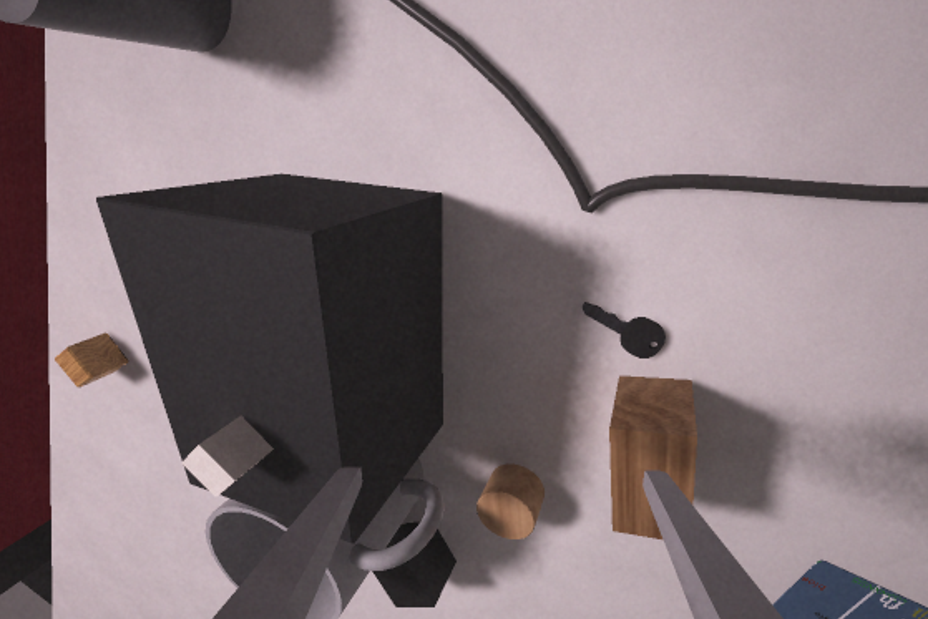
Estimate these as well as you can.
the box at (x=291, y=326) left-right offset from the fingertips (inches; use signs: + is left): +3
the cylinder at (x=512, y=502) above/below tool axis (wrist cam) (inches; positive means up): -4
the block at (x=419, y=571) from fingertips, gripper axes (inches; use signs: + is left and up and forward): +2, -7, +4
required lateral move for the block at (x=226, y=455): left
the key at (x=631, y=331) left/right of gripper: right
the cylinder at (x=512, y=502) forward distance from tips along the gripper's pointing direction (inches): 4
